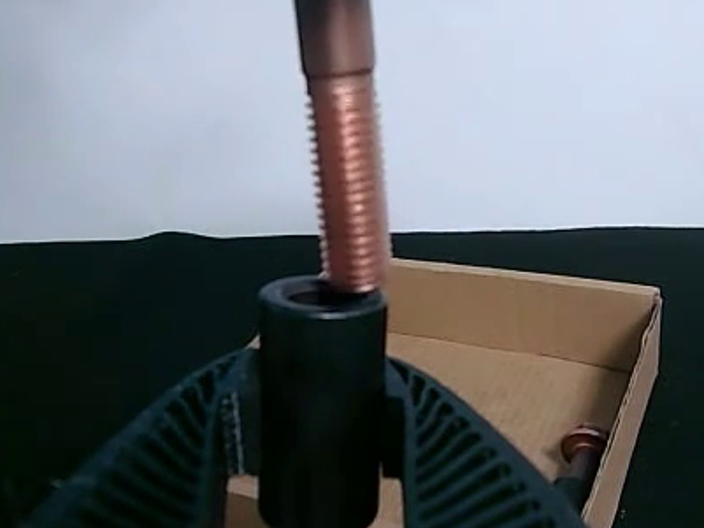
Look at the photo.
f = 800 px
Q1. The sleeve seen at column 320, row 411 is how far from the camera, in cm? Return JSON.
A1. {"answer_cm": 12}

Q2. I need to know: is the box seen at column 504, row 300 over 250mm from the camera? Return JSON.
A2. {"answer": true}

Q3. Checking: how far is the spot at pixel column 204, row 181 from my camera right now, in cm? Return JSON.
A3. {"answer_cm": 52}

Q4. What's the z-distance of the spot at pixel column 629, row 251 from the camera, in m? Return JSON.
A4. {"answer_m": 0.44}

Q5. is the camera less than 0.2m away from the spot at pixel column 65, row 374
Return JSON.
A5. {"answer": false}

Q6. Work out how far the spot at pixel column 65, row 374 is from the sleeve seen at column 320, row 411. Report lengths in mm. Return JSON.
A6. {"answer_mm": 343}

